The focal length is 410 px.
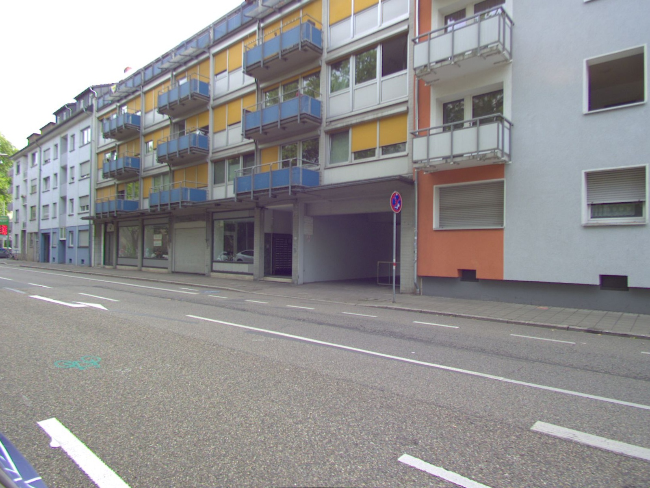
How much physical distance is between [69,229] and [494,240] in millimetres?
36835

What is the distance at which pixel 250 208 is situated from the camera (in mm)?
19095

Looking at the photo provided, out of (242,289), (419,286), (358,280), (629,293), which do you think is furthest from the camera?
(358,280)

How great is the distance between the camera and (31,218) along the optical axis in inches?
1764

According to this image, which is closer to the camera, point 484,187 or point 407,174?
point 484,187

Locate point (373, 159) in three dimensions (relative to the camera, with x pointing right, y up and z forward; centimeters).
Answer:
(175, 292, 1447)

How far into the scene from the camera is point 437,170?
493 inches

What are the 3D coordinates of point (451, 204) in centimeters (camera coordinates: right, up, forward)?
(397, 121, 1273)

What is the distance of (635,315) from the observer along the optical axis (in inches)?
363

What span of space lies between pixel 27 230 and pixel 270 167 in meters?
43.0

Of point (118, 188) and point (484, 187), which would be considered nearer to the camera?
point (484, 187)

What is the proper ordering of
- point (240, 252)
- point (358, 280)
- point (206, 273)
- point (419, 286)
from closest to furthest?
point (419, 286), point (358, 280), point (206, 273), point (240, 252)

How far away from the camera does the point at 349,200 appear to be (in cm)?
1587

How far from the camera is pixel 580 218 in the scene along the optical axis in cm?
1017

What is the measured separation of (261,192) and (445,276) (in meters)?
8.01

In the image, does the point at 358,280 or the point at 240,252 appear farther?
the point at 240,252

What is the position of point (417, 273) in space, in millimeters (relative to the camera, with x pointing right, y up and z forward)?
(2924, -903, 12886)

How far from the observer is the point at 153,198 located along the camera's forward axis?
2252 centimetres

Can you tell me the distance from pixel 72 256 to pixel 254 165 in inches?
993

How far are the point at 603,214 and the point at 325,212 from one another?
950 cm

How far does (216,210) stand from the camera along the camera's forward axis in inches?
824

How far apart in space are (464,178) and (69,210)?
3603cm

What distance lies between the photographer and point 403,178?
1284 cm
